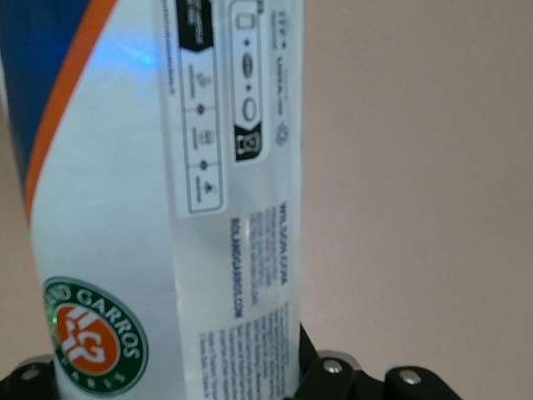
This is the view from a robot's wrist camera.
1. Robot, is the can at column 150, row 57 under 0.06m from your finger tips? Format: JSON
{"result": false}
